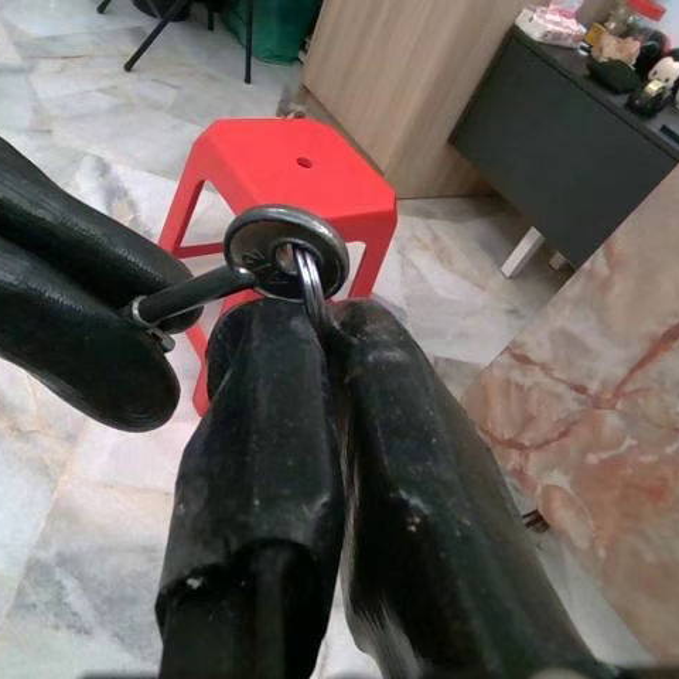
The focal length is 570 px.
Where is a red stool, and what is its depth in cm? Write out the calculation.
Position in the image: (265, 161)
Opposite edges: (182, 174), (395, 222)
Apparent size = √((395 - 182)² + (222 - 174)²) = 218 px
Real size ≈ 35.4 cm
Depth = focal length × real size / apparent size = 570 × 35.4 / 218 = 92.6 cm
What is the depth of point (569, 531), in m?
0.801
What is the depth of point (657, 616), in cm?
72.0
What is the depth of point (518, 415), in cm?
84.1
